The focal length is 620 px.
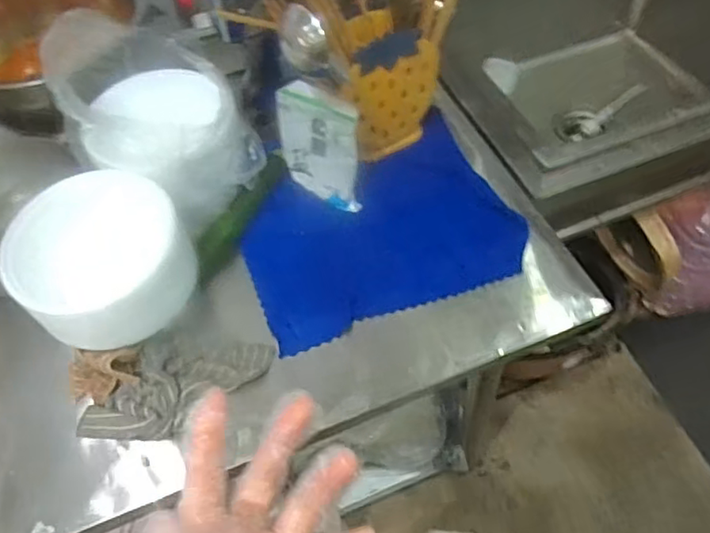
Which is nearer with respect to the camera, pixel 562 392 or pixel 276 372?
pixel 276 372

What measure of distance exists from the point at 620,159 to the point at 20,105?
0.79 metres

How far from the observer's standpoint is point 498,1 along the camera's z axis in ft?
4.00

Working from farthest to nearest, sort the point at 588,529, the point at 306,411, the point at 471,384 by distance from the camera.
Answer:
the point at 588,529
the point at 471,384
the point at 306,411

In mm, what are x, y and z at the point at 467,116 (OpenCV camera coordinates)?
(162, -216, 887)

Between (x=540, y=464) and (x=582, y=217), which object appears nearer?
(x=582, y=217)

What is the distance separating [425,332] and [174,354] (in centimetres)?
27.3

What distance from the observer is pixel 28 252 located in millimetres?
606

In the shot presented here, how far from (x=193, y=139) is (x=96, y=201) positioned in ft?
0.43

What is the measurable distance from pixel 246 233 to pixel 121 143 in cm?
20.1

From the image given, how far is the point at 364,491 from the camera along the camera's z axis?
1.15 m

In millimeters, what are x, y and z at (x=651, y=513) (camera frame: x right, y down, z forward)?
(598, 498, 1242)

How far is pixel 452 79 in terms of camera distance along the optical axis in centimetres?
95.2

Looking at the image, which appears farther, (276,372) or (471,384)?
(471,384)

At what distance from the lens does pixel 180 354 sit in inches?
26.21

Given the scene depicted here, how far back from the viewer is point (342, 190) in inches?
29.97

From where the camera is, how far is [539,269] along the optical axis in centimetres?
70.1

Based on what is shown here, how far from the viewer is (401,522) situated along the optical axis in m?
1.32

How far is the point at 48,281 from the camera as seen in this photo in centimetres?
61.7

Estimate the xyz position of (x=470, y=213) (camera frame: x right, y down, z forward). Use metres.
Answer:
(0.144, -0.066, 0.770)

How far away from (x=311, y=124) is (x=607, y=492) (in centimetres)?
101.8

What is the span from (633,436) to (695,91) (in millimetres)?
760

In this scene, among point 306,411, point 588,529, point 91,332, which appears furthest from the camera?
point 588,529
